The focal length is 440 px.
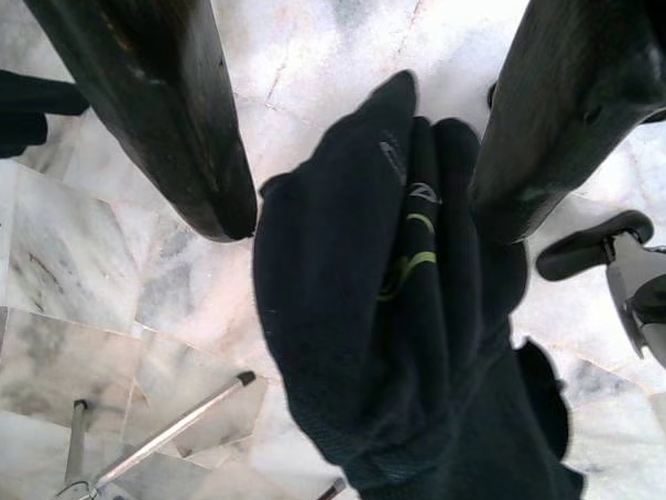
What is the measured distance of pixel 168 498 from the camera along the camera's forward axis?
1.067 meters

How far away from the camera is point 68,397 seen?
102.7 cm

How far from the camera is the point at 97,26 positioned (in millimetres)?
62

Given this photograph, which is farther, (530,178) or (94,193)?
(94,193)

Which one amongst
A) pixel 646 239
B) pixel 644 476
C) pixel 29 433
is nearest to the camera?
pixel 646 239

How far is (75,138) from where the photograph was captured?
0.859 m

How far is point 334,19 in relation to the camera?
2.337ft

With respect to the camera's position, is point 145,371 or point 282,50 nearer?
point 282,50

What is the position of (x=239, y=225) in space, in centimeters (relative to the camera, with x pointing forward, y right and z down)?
(9.6, -2.0, -0.5)

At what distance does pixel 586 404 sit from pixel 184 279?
84.2 centimetres

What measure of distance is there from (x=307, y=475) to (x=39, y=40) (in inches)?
41.23

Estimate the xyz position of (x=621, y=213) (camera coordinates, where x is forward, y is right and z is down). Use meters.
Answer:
(0.715, 0.479, -0.061)

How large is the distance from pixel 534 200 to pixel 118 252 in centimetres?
96.6

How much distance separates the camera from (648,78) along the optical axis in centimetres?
6.6

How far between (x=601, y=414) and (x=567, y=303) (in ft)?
0.839

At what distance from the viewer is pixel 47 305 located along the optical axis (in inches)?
38.31

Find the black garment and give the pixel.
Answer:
(401,352)

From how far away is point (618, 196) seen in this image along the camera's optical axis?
712 mm
